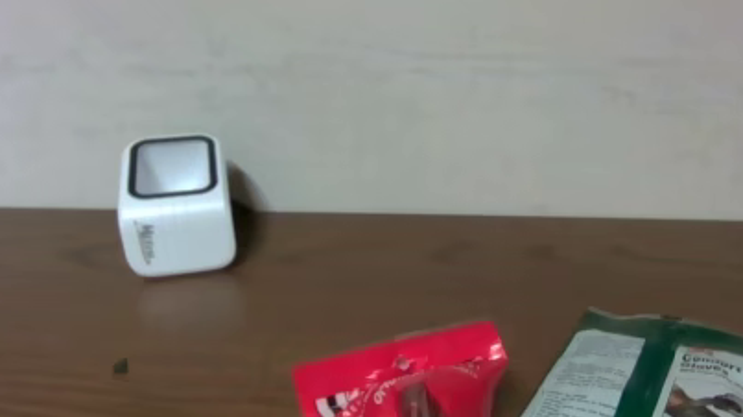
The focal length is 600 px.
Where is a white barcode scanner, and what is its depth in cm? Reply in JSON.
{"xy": [176, 203], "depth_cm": 47.2}
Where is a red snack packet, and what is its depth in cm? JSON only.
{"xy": [397, 399], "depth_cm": 27.1}
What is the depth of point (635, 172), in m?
0.580
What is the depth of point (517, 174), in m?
0.587
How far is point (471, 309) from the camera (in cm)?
46.0
